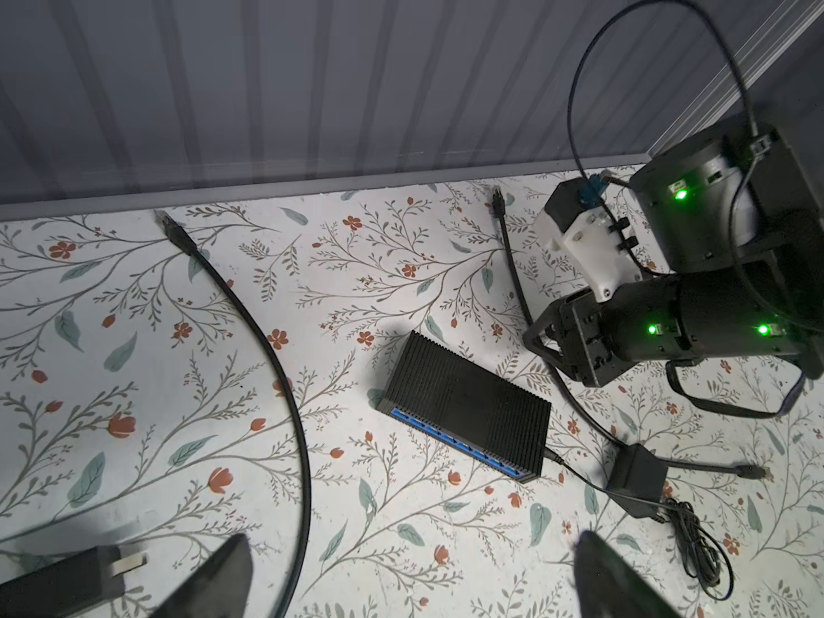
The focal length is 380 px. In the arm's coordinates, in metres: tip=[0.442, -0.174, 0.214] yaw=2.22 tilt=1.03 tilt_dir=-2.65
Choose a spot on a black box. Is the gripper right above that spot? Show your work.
Black box: at (451, 399)
Where the gripper would land: (333, 575)
Gap right in the image ≈ 0.081 m
Gap up in the image ≈ 0.115 m
Image right, in the arm's axes = (cos(yaw), sin(yaw)) = (cos(2.22), sin(2.22)) = (-0.605, 0.797)
Image up, in the arm's axes = (-sin(yaw), cos(yaw)) = (-0.797, -0.605)
Move = gap right * image right + gap up * image up = 0.081 * (-0.605, 0.797) + 0.115 * (-0.797, -0.605) = (-0.141, -0.005) m
New position = tip + move = (0.442, -0.174) + (-0.141, -0.005) = (0.301, -0.179) m
Distance to move = sqrt((-0.141)^2 + (-0.005)^2) = 0.141 m
Lined up (within 0.02 m)? 0.141 >= 0.02, so no
